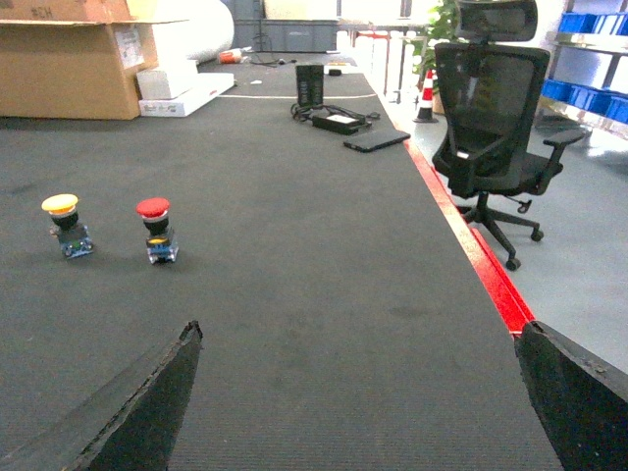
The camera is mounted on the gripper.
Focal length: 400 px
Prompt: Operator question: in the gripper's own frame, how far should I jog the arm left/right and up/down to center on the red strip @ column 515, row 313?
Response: Move 8.1 inches to the right and 8.6 inches down.

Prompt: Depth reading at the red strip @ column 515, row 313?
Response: About 17.4 inches from the camera.

